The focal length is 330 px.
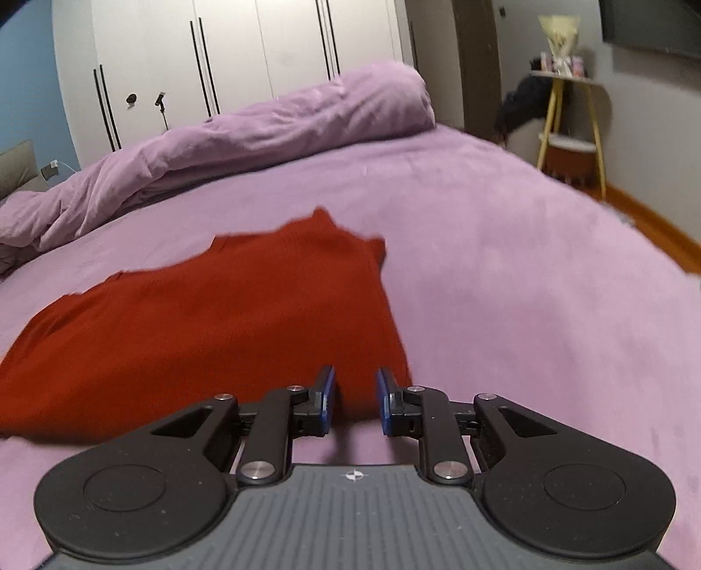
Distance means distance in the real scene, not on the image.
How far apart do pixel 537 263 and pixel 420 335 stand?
125 millimetres

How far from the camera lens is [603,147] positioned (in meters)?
1.348

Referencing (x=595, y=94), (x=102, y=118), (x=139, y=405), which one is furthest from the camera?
(x=102, y=118)

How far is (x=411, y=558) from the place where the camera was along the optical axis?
1.38 inches

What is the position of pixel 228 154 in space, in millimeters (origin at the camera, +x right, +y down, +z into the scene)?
(-290, -327, 661)

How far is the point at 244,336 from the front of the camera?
178 mm

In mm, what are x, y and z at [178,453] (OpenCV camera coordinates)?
(-37, 33, 56)

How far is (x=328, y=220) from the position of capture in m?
0.307

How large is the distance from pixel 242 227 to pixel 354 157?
29.4cm

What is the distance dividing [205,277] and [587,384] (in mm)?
290

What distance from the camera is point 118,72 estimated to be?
130.1 cm

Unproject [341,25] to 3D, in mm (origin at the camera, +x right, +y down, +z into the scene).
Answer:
(-74, -1599, 1430)

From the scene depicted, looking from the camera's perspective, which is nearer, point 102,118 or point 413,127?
point 413,127

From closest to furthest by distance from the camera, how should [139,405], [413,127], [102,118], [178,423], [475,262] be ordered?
[178,423] < [139,405] < [475,262] < [413,127] < [102,118]

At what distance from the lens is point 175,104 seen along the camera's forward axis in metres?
1.559

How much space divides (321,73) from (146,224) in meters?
1.616

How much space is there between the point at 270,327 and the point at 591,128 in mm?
2122

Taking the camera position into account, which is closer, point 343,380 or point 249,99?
point 343,380

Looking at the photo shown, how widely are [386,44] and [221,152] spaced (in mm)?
1545

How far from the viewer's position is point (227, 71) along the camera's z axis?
151.6cm

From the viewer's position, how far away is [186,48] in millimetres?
1351

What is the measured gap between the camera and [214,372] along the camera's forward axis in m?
0.157

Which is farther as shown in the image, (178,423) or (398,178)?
(398,178)
